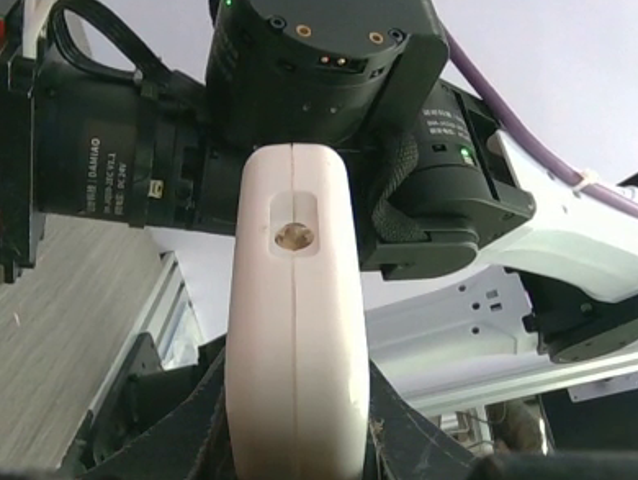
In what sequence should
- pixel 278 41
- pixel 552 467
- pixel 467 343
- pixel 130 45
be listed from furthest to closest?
1. pixel 467 343
2. pixel 130 45
3. pixel 278 41
4. pixel 552 467

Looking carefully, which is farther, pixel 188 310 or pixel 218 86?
pixel 188 310

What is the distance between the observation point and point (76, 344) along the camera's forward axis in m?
0.481

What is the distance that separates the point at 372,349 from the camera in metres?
0.483

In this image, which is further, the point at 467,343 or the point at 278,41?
the point at 467,343

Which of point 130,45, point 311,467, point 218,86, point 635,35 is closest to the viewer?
point 311,467

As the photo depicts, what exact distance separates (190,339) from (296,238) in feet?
2.443

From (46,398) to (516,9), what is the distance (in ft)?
2.078

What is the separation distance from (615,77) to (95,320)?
2.108ft

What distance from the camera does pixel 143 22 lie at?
723 millimetres

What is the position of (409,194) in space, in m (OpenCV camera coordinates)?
(0.036, -0.018, 0.256)

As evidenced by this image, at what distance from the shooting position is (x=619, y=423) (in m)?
0.986

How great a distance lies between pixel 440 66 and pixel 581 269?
0.209m

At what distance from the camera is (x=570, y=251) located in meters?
0.343

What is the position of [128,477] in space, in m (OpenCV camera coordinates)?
(-0.022, 0.028, 0.073)

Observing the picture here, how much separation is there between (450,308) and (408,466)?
16.15 inches

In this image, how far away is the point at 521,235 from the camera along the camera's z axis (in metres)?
0.307

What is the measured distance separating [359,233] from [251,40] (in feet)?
0.309

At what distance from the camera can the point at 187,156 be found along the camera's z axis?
232 millimetres

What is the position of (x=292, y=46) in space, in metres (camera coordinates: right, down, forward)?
(-0.007, -0.052, 0.178)

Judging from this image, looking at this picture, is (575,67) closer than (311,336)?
No

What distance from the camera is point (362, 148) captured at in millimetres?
238

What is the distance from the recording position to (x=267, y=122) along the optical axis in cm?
20.4
